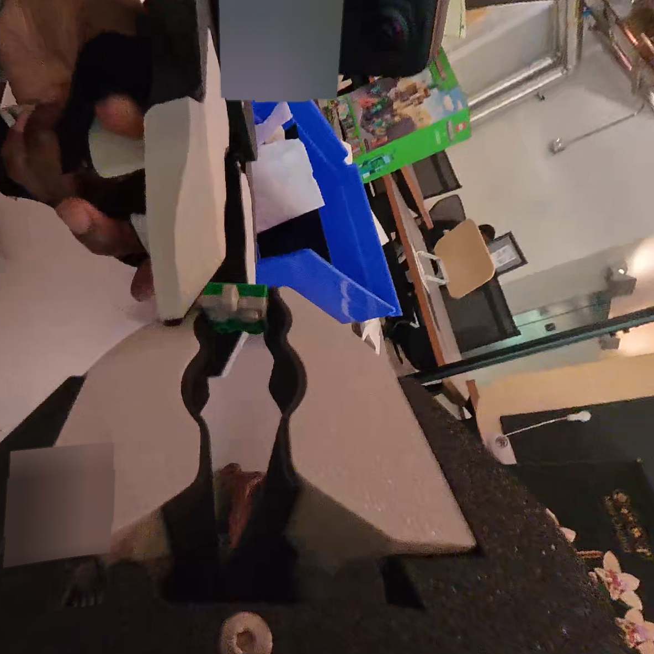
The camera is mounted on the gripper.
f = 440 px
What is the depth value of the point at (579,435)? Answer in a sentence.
Measured from the camera, the point at (579,435) is 0.511 m away.

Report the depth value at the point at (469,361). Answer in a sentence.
From the lens, the point at (469,361) is about 1.789 m away.

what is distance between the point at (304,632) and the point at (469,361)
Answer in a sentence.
The direct distance between the point at (304,632) and the point at (469,361) works out to 1.813 m.

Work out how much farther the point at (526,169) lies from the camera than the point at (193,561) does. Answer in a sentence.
Taking the point at (193,561) as the reference, the point at (526,169) is farther away by 5.277 m.

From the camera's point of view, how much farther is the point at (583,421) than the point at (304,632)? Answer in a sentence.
Seen from the camera, the point at (583,421) lies further off than the point at (304,632) by about 0.469 m.

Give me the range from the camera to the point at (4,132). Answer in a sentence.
The distance from the camera to the point at (4,132) is 0.149 m.

